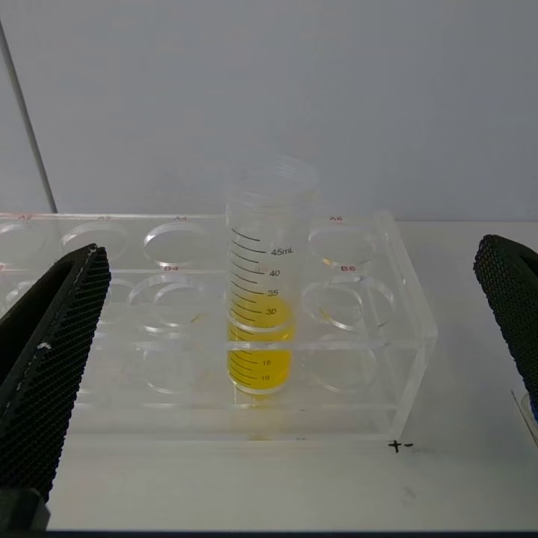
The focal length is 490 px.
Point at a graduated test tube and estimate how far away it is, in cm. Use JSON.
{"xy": [272, 195], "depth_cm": 14.5}
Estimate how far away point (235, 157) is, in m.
0.321
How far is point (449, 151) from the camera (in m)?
0.321
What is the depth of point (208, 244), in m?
0.227
